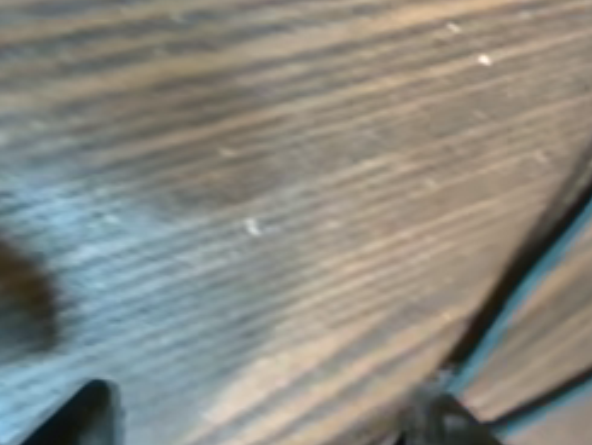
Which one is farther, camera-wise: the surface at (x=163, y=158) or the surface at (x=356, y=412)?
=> The surface at (x=356, y=412), I'd say.
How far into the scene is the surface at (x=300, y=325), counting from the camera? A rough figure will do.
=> That's 5 inches.
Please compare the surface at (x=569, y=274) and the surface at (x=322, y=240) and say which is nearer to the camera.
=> The surface at (x=322, y=240) is closer.
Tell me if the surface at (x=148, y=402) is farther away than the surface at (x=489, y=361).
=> No
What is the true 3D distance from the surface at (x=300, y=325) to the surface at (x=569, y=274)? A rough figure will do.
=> The distance is about 3 inches.
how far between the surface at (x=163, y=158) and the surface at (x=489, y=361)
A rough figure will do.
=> roughly 4 inches
